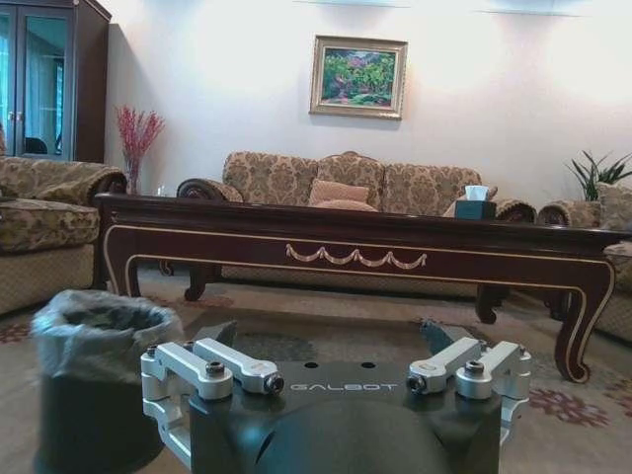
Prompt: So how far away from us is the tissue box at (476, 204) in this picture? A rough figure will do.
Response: 5 ft

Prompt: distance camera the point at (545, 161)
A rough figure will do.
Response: 11 ft

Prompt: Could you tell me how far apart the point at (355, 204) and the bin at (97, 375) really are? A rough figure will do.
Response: 7 ft

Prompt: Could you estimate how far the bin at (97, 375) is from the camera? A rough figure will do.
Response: 2 ft

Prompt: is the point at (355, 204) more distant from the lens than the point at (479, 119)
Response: no

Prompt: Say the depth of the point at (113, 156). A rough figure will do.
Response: 11 ft

